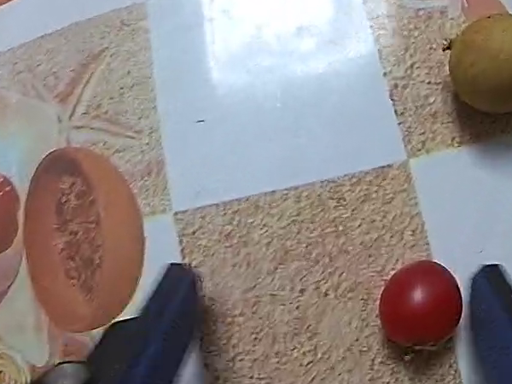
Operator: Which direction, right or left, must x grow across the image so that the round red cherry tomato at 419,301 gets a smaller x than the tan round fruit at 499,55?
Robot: right
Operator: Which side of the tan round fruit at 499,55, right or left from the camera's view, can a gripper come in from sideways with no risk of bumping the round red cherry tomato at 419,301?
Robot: right
